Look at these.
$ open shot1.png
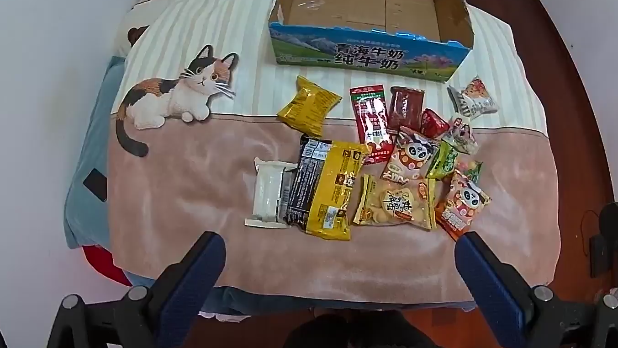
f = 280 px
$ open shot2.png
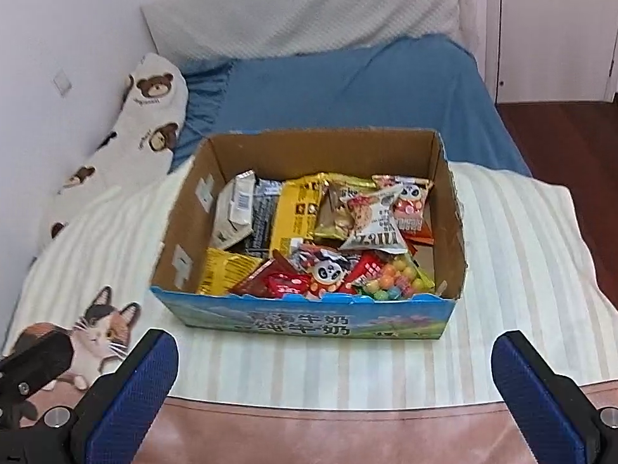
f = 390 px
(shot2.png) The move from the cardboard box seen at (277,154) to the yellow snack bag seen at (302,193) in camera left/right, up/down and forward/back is 36 millimetres to the right, 56 millimetres down and 10 millimetres back.
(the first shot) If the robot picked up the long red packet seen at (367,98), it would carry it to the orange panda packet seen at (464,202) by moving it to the right in the frame.
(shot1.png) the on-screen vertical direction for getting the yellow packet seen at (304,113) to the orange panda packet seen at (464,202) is down
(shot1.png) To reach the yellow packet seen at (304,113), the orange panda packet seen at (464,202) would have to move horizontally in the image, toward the left.
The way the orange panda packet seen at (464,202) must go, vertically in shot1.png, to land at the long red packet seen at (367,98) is up.
